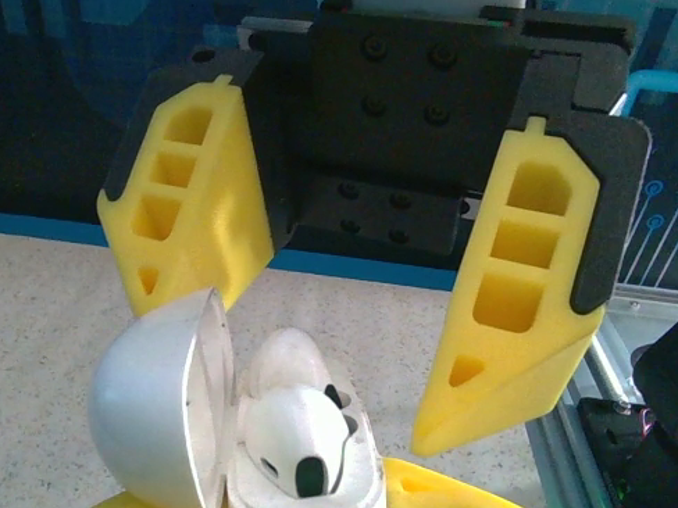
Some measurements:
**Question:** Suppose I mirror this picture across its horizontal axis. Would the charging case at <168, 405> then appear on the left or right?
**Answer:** left

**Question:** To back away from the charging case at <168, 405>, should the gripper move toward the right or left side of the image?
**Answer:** right

